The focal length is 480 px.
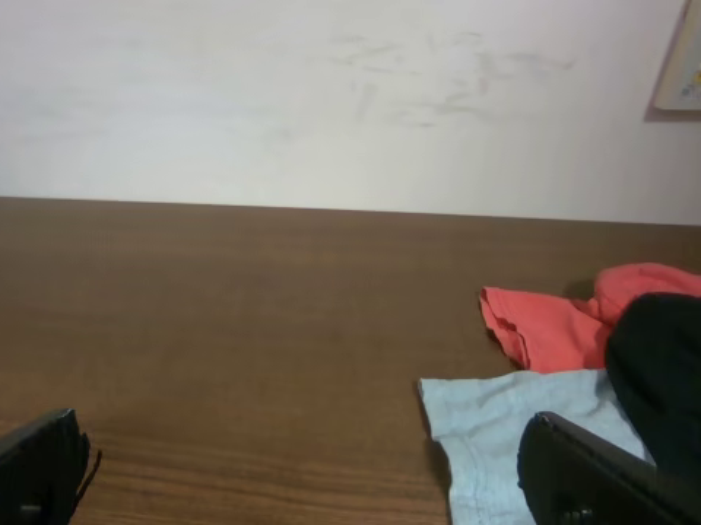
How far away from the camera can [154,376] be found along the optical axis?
0.34 m

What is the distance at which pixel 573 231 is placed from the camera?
60.9 cm

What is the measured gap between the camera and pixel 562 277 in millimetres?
503

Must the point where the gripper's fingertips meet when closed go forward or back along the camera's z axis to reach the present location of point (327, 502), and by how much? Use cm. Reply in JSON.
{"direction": "forward", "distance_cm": 16.7}

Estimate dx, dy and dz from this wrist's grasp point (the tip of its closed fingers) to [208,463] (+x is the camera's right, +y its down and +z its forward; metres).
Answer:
(-0.076, 0.086, 0.182)

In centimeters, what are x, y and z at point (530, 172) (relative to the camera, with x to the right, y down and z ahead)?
(22.2, -11.2, 61.4)

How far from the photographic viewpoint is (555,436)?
88 mm

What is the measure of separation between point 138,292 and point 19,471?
1.283 feet

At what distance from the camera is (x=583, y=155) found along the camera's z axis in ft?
1.98

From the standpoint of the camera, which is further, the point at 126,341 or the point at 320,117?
the point at 320,117

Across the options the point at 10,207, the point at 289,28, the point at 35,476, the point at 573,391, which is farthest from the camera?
the point at 10,207

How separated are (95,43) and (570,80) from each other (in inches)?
21.70

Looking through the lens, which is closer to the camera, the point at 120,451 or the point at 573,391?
the point at 120,451

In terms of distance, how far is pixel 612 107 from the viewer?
57.7 cm

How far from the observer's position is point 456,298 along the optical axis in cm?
45.4

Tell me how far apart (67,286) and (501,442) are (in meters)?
0.40

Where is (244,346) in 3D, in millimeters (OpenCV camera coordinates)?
(-85, 67, 373)

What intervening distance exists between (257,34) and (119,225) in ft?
0.92

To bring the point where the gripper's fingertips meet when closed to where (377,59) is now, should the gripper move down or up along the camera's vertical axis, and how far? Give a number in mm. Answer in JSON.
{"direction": "up", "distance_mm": 267}

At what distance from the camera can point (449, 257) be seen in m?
0.52

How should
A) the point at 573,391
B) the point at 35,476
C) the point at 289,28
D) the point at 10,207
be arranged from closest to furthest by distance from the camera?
the point at 35,476, the point at 573,391, the point at 289,28, the point at 10,207

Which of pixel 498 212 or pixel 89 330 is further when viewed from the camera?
pixel 498 212

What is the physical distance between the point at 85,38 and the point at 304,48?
0.26 meters

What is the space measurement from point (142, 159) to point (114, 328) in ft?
0.98

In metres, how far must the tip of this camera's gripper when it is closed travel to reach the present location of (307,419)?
0.23

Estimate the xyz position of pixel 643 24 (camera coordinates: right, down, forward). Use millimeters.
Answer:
(309, -254, 534)

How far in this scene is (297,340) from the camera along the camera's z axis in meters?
0.38
